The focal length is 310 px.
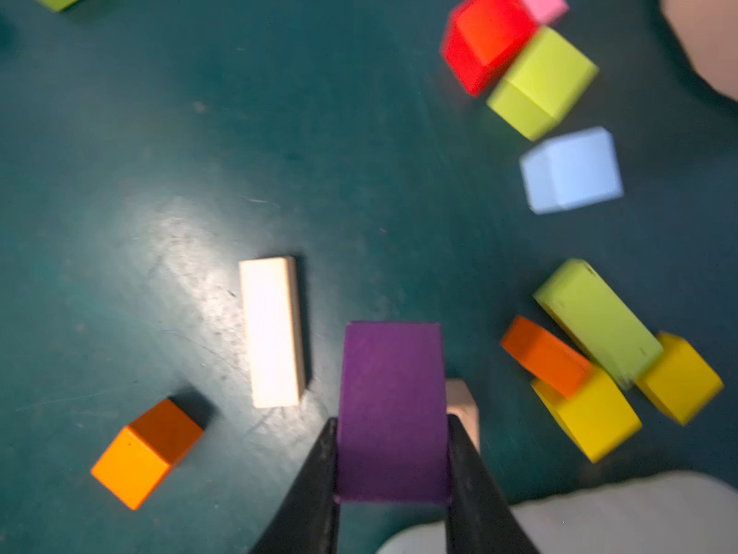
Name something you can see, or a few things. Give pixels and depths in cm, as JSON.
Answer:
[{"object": "purple brick", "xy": [391, 379], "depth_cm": 8.9}]

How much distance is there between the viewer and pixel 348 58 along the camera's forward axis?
0.562 ft

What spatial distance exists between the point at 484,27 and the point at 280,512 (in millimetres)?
185

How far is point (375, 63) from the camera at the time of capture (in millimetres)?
170

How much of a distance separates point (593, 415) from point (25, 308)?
0.319m

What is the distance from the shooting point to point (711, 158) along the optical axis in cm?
16.1

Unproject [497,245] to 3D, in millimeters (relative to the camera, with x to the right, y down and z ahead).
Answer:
(74, -17, 173)

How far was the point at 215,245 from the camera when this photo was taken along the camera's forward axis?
0.184 metres

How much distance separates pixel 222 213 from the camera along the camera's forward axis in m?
0.183

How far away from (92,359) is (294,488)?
19.1 centimetres

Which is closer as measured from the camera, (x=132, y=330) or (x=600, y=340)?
(x=600, y=340)

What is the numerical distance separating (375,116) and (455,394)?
14.8 cm

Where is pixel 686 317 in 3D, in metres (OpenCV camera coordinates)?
(0.181, 0.021, 0.169)

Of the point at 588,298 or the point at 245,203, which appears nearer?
the point at 588,298

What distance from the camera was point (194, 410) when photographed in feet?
0.632

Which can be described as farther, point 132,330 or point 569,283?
point 132,330

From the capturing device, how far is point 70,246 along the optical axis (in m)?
0.190

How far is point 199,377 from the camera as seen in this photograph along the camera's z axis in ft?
0.627
